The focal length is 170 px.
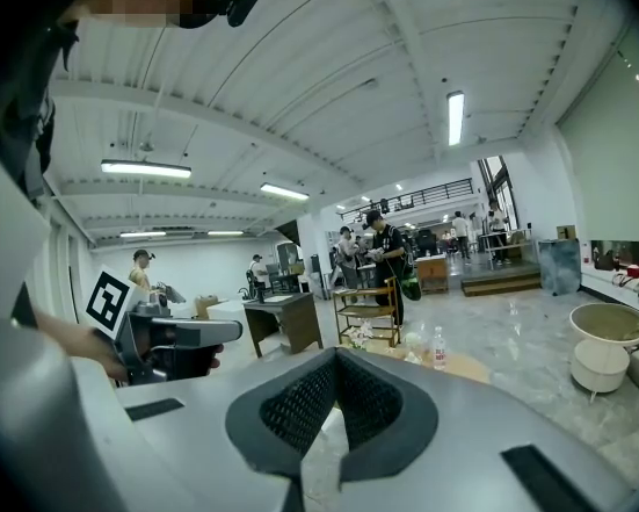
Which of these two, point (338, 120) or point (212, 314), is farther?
point (212, 314)

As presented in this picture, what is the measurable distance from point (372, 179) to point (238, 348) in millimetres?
4357

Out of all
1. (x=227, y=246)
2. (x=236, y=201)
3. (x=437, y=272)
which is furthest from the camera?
(x=227, y=246)

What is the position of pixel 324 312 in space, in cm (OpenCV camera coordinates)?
(8.2, 116.0, 346.0)

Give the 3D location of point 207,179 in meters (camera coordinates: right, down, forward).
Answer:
(-1.991, -1.340, 2.724)

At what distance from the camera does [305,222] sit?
17.400 feet

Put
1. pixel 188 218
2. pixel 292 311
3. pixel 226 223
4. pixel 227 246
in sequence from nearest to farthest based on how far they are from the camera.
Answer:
1. pixel 292 311
2. pixel 188 218
3. pixel 226 223
4. pixel 227 246

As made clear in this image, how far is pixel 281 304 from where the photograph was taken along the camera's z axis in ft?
5.411

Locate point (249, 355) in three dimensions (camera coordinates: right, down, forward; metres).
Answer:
(-0.971, 1.337, 2.122)

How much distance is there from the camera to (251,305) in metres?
1.960

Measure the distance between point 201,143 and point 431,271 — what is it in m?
4.341

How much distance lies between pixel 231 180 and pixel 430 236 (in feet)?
14.302

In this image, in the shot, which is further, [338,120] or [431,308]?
[431,308]

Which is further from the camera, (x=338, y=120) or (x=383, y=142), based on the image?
(x=383, y=142)

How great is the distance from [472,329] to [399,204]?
15.268ft

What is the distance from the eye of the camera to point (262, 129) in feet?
6.379

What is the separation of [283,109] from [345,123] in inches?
33.61

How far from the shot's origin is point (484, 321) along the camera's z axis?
150.3 centimetres

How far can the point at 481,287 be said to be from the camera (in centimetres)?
232.7

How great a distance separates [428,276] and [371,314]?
2175 mm

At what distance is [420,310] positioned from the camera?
245.0 cm

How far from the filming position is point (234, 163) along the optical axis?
8.209 feet

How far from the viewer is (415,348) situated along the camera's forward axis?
0.726 metres
